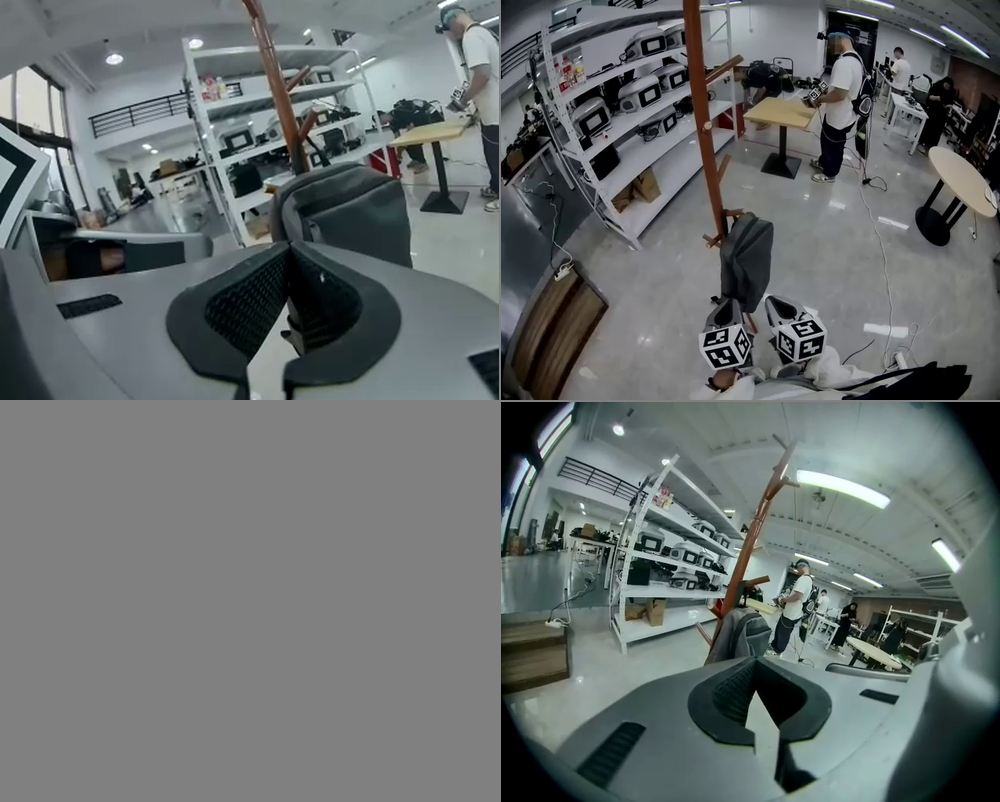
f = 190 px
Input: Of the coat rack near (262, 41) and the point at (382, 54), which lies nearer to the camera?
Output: The coat rack near (262, 41).
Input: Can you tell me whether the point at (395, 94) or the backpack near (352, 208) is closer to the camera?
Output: The backpack near (352, 208).
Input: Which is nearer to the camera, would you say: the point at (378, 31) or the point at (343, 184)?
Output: The point at (343, 184).
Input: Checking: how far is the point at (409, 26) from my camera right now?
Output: Approximately 2.04 meters.
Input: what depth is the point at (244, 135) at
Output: Approximately 1.58 meters.
